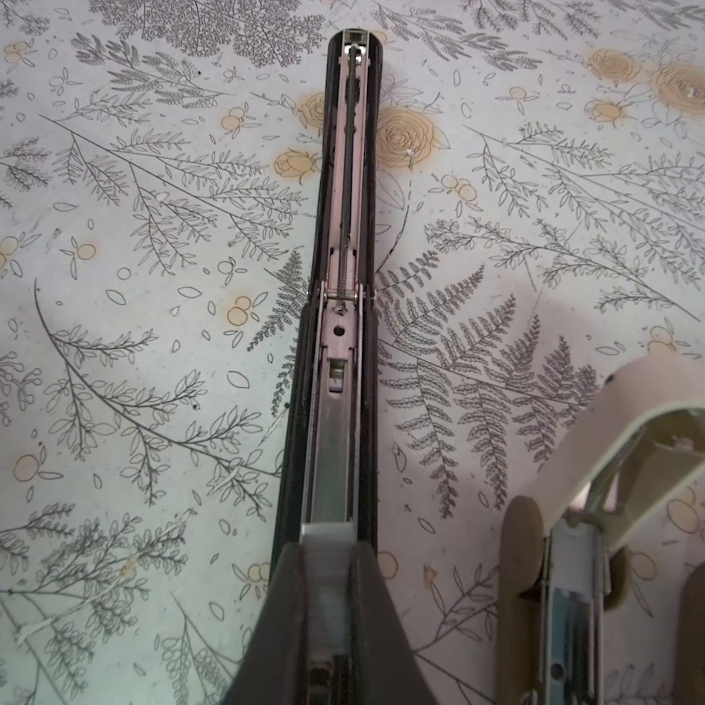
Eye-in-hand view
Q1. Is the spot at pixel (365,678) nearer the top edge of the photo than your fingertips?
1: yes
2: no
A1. 2: no

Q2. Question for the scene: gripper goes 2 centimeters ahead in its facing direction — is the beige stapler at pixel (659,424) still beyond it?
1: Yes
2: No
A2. 2: No

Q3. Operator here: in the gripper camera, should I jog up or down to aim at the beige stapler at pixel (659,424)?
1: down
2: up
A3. 2: up

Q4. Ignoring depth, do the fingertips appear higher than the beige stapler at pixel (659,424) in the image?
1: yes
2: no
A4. 2: no

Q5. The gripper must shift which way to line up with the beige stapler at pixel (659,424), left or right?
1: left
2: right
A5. 2: right

